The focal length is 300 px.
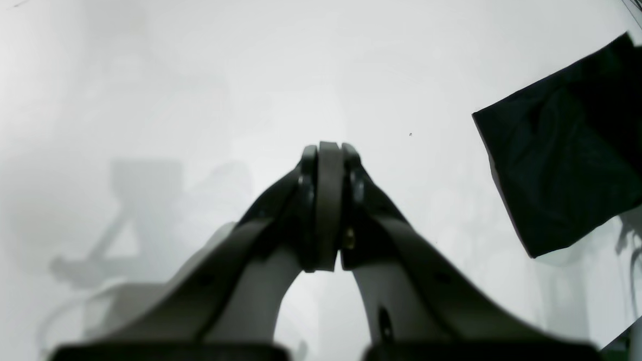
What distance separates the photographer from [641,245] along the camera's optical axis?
0.37 meters

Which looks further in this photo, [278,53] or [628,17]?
[628,17]

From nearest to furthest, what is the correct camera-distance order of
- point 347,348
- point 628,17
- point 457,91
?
point 347,348 → point 457,91 → point 628,17

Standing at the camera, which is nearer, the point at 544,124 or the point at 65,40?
the point at 65,40

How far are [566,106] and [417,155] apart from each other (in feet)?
0.85

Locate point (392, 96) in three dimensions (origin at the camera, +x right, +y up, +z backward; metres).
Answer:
(0.077, 0.091, -0.319)

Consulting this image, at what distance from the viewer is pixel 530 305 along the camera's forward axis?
0.972 ft

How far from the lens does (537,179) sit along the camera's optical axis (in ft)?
1.13

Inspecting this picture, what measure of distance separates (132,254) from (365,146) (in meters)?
0.22

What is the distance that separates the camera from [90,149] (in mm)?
223

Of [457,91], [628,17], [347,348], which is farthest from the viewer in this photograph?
[628,17]

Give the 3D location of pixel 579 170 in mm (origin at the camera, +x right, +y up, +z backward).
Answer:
(331, 13, -370)

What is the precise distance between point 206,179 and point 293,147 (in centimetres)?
7.9

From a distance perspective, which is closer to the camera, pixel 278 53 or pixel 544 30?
pixel 278 53

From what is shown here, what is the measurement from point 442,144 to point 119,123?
304 mm

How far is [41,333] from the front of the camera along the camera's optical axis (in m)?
0.19

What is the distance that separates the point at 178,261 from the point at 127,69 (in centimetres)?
16.5

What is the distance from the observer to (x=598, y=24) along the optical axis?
477 mm

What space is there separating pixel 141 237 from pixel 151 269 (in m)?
0.02

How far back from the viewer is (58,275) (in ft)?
0.64

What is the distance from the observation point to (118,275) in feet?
0.68

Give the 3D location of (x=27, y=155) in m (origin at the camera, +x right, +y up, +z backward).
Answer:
(-0.211, 0.018, -0.211)

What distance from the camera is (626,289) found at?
0.35 m
